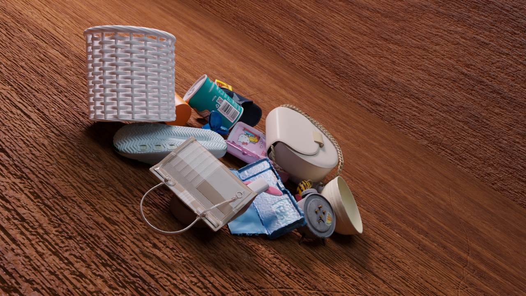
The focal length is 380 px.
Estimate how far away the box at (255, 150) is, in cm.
103.8
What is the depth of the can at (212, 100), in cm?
108.0
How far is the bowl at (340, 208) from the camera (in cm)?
95.0
